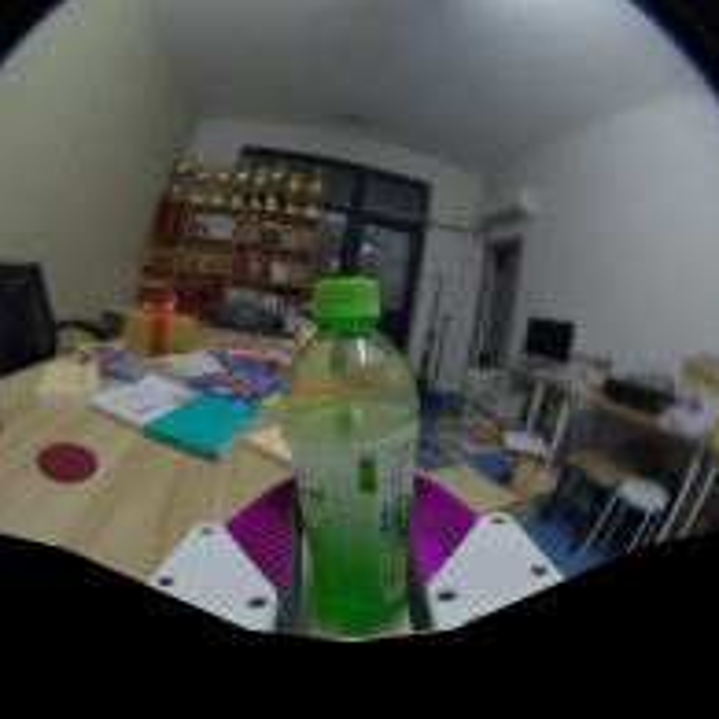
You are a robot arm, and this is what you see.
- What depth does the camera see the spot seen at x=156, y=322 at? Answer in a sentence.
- Relative to the camera, the spot seen at x=156, y=322 sits at a depth of 0.72 metres.
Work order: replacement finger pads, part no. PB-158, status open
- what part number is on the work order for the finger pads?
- The part number is PB-158.
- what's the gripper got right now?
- a plastic drink bottle with a green cap
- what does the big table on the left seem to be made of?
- It seems to be made of light wood or a wood-look laminate.
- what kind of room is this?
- It looks like a cluttered office or workroom with desks and shelves.
